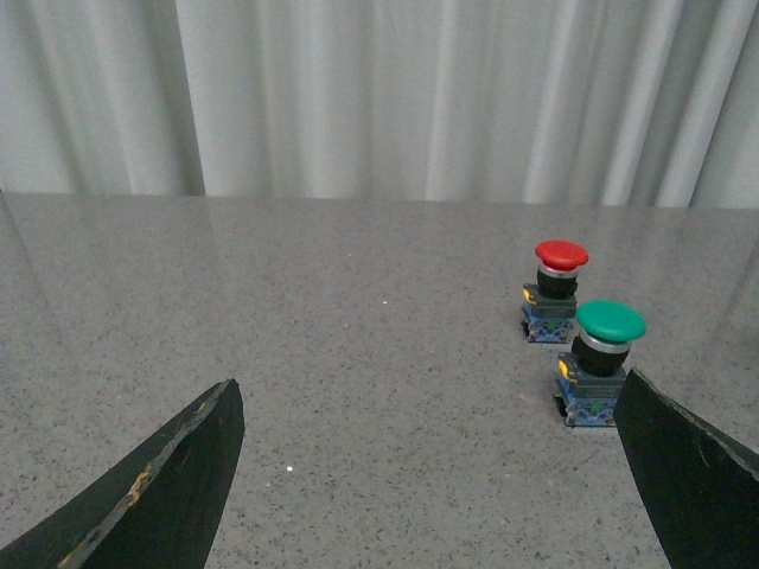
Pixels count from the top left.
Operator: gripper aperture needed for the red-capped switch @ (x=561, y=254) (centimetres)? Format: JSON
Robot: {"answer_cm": 3.6}
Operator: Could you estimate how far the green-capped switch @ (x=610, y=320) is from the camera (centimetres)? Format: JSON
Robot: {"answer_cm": 26.8}
